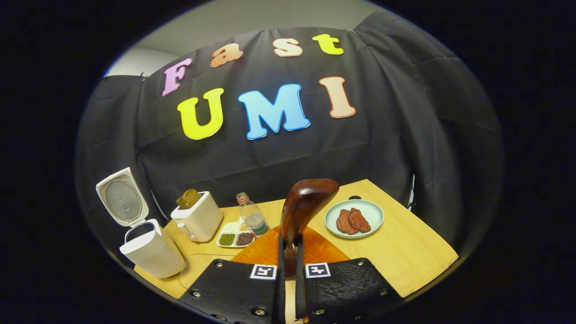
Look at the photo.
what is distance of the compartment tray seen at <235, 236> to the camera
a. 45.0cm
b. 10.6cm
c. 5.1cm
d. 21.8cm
a.
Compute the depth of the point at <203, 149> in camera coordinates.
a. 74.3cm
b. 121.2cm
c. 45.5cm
a.
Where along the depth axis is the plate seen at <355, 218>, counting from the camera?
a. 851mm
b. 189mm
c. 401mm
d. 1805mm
c.
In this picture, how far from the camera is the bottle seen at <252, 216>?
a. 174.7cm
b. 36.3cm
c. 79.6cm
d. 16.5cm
b.
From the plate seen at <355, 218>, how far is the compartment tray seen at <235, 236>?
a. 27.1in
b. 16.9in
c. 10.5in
b.
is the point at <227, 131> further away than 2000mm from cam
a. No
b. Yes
a.
